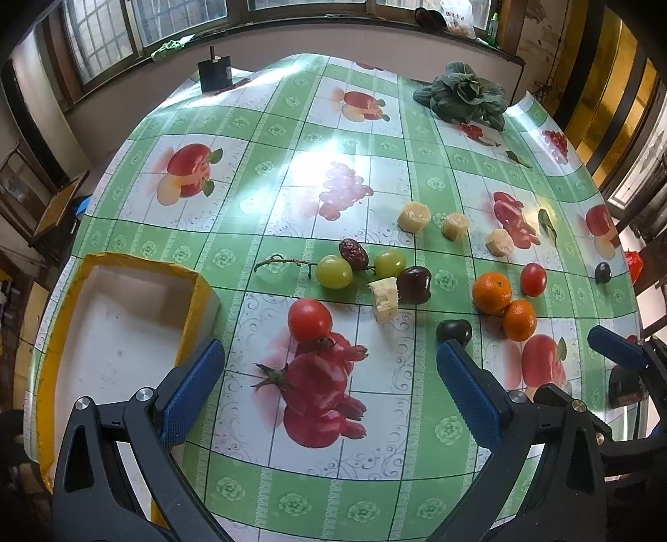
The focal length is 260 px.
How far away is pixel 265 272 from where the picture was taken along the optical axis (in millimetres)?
219

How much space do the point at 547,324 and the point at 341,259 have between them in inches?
8.68

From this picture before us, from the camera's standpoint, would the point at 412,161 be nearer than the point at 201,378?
No

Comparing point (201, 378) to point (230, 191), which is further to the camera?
point (230, 191)

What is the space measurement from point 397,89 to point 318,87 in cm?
16.1

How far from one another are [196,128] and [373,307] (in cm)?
32.2

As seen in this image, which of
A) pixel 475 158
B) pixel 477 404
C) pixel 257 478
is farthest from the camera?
pixel 475 158

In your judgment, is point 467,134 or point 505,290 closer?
point 505,290

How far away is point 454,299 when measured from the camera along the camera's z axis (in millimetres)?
203

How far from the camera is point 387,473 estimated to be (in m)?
0.138

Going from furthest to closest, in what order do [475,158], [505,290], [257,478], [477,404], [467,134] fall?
1. [467,134]
2. [475,158]
3. [505,290]
4. [257,478]
5. [477,404]

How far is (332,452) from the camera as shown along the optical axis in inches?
5.83

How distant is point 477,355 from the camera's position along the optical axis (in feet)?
0.587

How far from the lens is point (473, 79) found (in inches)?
12.37

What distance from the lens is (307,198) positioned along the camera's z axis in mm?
259

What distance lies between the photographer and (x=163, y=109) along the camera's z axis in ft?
0.967

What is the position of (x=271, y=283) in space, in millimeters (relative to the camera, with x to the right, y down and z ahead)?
(-50, 9, 213)

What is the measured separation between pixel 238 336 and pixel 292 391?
0.061 metres

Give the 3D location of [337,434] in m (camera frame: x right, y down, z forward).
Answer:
(0.005, 0.114, 0.155)

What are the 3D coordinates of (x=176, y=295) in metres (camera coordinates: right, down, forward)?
(-0.140, 0.021, 0.202)

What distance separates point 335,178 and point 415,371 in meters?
0.213

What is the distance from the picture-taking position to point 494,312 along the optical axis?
18.0 centimetres

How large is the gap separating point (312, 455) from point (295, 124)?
0.373 m
